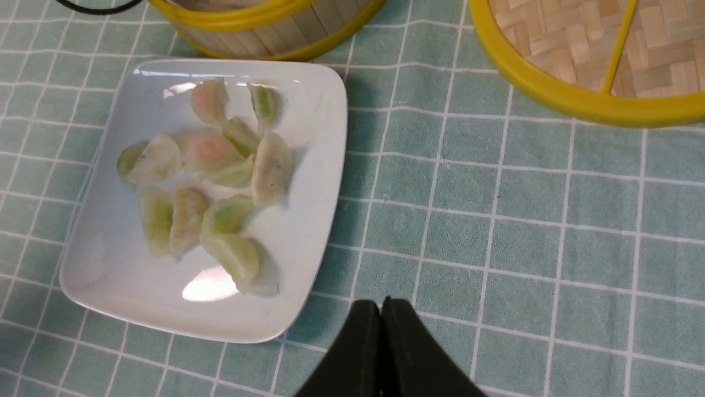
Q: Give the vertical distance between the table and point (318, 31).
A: 0.026 m
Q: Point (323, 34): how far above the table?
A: 0.020 m
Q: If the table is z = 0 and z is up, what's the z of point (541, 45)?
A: 0.019 m
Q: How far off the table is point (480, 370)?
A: 0.000 m
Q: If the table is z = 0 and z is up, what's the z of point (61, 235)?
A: 0.000 m
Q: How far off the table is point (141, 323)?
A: 0.016 m
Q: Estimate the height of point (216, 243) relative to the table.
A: 0.023 m
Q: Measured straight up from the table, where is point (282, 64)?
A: 0.020 m
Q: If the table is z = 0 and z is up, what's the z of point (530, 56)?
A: 0.017 m
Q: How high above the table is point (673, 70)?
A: 0.022 m
